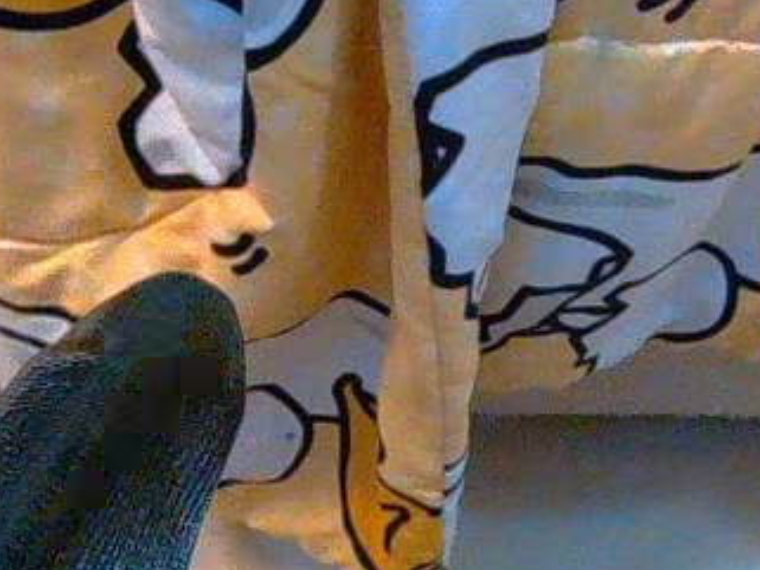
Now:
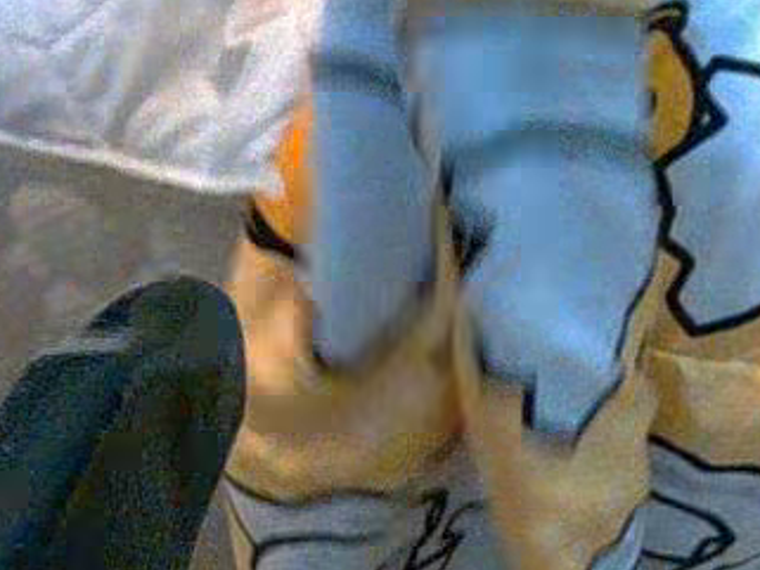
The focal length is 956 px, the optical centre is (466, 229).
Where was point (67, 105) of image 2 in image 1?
out of view
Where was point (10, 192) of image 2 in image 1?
out of view
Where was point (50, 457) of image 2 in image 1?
on the gripper
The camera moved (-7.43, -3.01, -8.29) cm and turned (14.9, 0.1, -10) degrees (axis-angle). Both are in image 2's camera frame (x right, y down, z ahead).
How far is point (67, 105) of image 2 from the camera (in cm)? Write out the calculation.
In image 1: out of view, so can't triangulate
Depth by eye ≈ 42.1 cm
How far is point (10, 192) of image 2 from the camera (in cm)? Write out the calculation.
In image 1: out of view, so can't triangulate
Depth by eye ≈ 44.7 cm
